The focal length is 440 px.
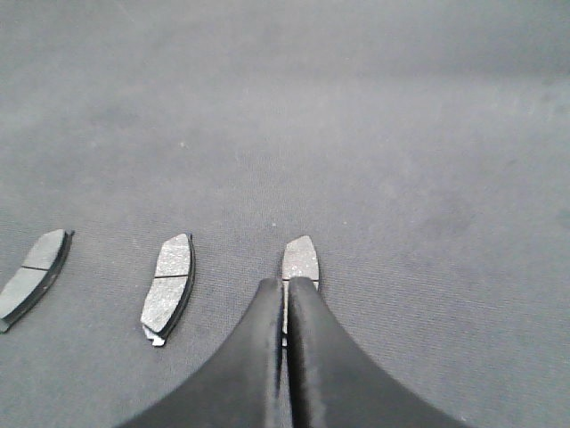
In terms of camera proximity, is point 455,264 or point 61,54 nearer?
point 455,264

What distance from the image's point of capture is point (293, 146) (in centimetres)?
51.8

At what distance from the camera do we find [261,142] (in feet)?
1.744

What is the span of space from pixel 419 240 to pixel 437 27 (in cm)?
39.2

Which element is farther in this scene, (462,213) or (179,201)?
(179,201)

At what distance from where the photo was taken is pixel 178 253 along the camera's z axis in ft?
1.384

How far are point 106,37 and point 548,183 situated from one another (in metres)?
0.703

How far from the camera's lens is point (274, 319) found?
0.099 meters

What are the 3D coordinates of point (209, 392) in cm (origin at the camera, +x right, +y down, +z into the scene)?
(-1.2, 3.1, 7.1)

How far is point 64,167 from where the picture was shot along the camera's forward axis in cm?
54.6

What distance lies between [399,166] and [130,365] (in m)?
0.325

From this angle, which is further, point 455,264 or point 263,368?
point 455,264

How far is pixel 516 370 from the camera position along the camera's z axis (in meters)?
0.328

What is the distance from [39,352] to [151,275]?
4.38 inches

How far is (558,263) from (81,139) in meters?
0.553

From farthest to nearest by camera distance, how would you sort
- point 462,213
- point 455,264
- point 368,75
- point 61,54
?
point 61,54, point 368,75, point 462,213, point 455,264

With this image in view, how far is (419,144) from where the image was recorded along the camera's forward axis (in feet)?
1.626

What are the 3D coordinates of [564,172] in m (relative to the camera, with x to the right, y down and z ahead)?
(0.279, -0.027, 0.442)

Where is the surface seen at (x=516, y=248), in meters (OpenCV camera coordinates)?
(0.206, 0.043, 0.394)

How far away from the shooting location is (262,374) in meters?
0.078

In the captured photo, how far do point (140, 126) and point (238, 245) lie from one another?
9.84 inches

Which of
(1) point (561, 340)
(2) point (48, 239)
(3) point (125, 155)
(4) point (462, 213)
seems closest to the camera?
(1) point (561, 340)

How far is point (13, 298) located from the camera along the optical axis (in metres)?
0.412
